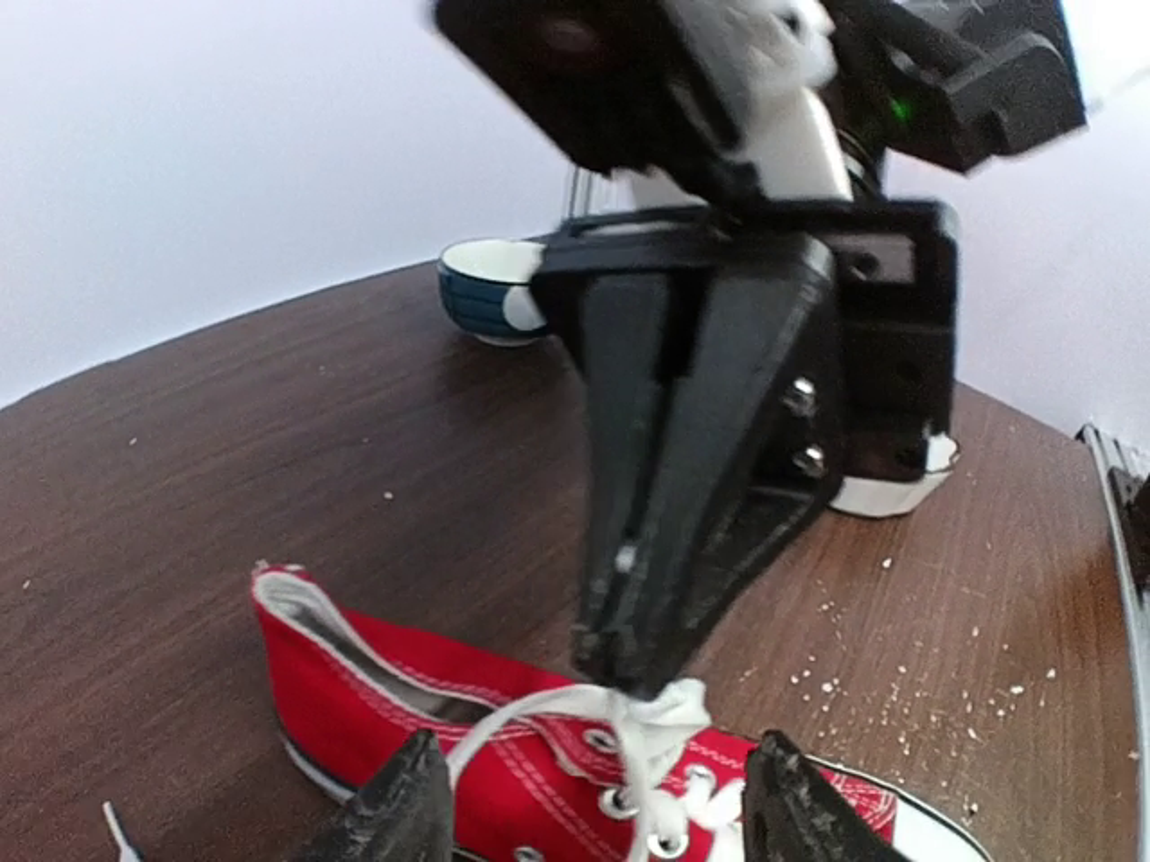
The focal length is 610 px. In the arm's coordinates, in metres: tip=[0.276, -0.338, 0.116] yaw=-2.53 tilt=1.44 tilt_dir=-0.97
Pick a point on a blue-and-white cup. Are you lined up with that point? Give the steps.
Blue-and-white cup: at (489, 288)
Where the gripper would land if lowered straight down: (568, 856)
Offset right in the picture ≈ -0.073 m
Offset up in the picture ≈ 0.353 m
Picture right, in the arm's axes = (cos(yaw), sin(yaw)) = (cos(-2.53), sin(-2.53)) = (-0.819, -0.574)
Picture up, in the arm's axes = (-sin(yaw), cos(yaw)) = (0.574, -0.819)
Move = offset right * picture right + offset up * picture up = -0.073 * (-0.819, -0.574) + 0.353 * (0.574, -0.819) = (0.262, -0.247) m
New position = tip + move = (0.276, -0.338) + (0.262, -0.247) = (0.538, -0.585) m
Distance to move = sqrt(0.262^2 + (-0.247)^2) = 0.360 m
Lined up (within 0.02 m)? 0.360 >= 0.02, so no
